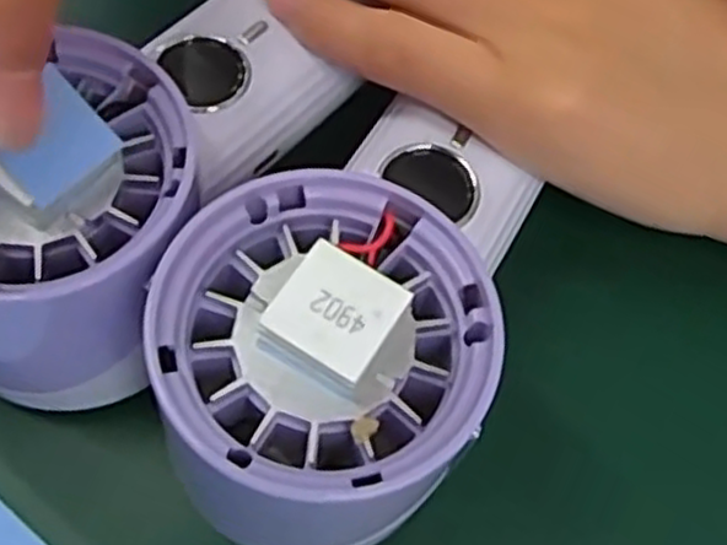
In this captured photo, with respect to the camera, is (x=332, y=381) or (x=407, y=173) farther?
(x=407, y=173)

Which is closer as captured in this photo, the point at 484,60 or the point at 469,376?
the point at 469,376

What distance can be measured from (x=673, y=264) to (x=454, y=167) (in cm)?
11.0

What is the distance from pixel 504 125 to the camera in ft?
0.613

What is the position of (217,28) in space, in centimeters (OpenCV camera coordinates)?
(-3.5, -5.9, 21.0)

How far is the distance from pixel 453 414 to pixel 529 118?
0.068 m

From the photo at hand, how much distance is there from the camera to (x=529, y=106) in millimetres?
183

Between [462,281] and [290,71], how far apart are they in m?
0.070

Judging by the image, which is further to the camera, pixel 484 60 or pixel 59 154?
pixel 484 60

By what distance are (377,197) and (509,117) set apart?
0.036 metres

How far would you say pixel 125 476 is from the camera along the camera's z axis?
0.207m

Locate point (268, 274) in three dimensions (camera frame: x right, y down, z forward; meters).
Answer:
(-0.018, 0.000, 0.165)

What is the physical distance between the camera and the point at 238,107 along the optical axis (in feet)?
0.646

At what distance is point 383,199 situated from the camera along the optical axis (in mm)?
172

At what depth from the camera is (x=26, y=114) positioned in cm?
15.0

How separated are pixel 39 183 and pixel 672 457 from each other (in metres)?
0.184

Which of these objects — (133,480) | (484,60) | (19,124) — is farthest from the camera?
(133,480)

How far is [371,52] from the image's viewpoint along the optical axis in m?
0.187

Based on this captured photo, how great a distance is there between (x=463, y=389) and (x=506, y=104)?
0.209 ft

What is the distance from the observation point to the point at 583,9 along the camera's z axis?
177 millimetres

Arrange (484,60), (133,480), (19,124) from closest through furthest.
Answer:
(19,124) < (484,60) < (133,480)

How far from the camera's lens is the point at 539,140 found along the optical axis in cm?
18.8

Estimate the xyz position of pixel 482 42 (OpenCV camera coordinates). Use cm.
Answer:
(2.5, -4.8, 18.3)
